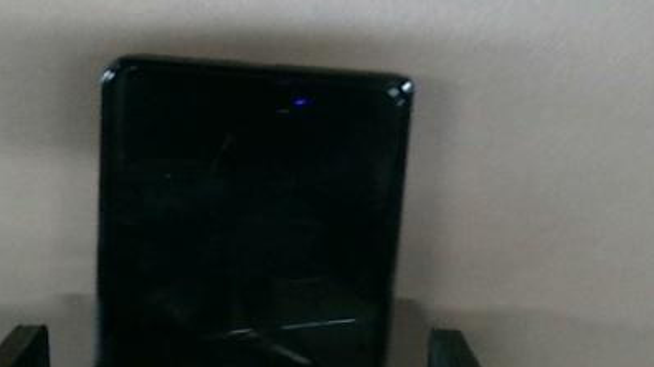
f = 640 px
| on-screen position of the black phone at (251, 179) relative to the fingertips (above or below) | Above. |
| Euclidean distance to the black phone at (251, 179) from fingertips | 5.0 cm. |
